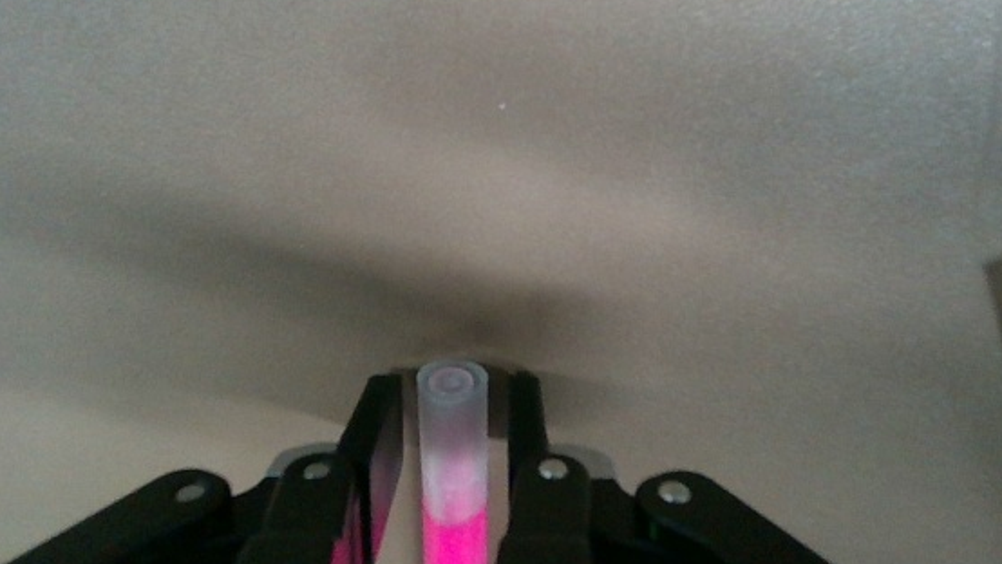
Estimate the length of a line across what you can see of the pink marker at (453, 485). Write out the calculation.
Physical span: about 1.5 cm
Edges: (422, 485), (487, 485)
Span in the image = 487 - 422 = 65 px
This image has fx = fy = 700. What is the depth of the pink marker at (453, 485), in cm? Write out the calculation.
Depth = focal length * physical span / span in the image = 700 * 1.5 / 65 = 16.2 cm
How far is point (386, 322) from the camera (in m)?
0.156
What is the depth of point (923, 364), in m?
0.148
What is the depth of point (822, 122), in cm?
13.1
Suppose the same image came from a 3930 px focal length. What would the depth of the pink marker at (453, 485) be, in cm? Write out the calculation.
Depth = focal length * physical span / span in the image = 3930 * 1.5 / 65 = 90.7 cm
